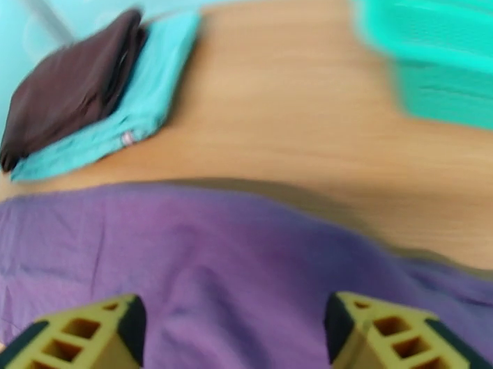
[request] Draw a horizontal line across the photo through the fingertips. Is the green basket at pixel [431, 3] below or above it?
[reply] Above.
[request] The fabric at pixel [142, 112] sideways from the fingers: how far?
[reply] 9.6 cm left.
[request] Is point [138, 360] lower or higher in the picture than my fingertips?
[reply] Lower.
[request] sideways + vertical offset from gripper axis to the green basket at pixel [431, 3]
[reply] 25.2 cm right and 15.0 cm up.
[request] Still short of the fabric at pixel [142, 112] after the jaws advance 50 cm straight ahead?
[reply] No.
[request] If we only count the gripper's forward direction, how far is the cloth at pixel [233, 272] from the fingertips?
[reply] 9.0 cm.
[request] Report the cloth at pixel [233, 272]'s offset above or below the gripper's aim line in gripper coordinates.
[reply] 8.1 cm down.
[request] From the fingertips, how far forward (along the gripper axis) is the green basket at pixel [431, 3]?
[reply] 27.5 cm.
